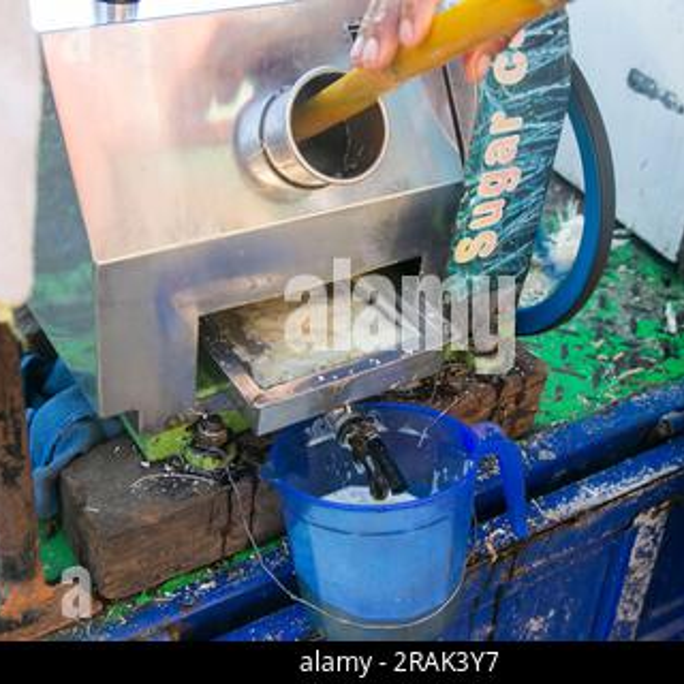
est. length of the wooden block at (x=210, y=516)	0.42 m
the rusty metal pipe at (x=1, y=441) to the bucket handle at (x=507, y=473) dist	0.44 m
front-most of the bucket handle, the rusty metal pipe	The rusty metal pipe
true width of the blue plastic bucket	0.20 m
